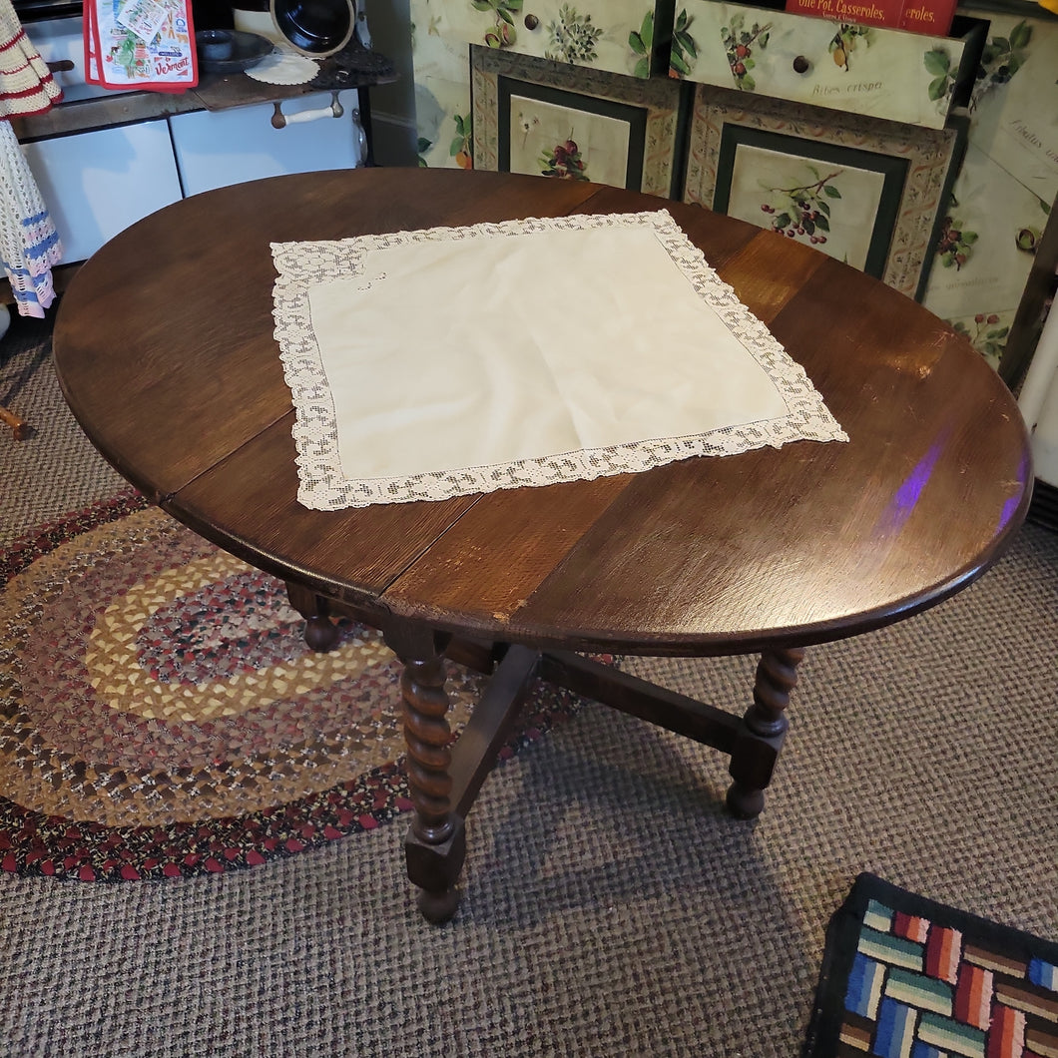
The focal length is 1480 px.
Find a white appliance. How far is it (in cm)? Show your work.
Position in the image: (165, 152)
Edges: (29, 158), (362, 142)
Apparent span = √((362 − 29)² + (158 − 142)²) = 333 px
Real span ≈ 76.3 cm
Distance = focal length × real span ÷ apparent span = 1480 × 76.3 ÷ 333 = 339.1 cm
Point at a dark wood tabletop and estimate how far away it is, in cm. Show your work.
Position in the image: (565, 539)
Edges: (62, 383), (994, 553)
Apparent span = √((994 − 62)² + (553 − 383)²) = 947 px
Real span ≈ 120.5 cm
Distance = focal length × real span ÷ apparent span = 1480 × 120.5 ÷ 947 = 188.3 cm
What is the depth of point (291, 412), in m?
1.920
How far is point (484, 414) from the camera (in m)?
1.918
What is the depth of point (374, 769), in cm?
247.4
